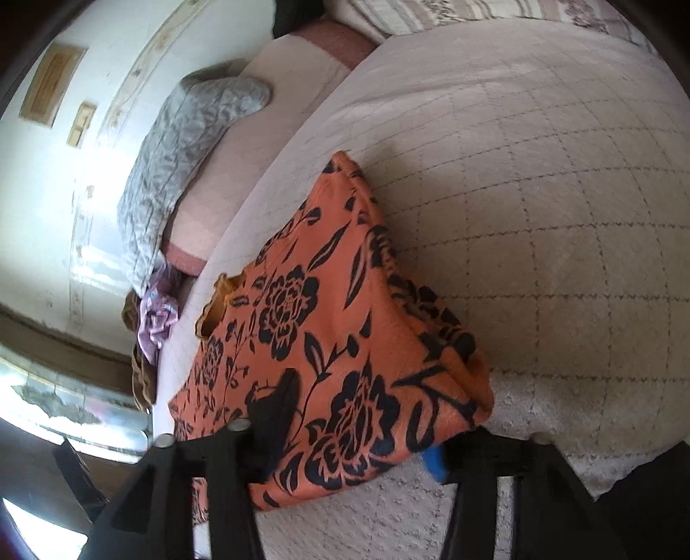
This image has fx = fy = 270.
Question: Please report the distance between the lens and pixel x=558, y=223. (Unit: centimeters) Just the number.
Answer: 11

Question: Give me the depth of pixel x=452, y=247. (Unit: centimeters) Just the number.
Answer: 15

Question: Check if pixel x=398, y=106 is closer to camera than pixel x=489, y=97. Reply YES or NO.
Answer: NO.

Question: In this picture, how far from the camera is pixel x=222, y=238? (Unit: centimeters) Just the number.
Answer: 57

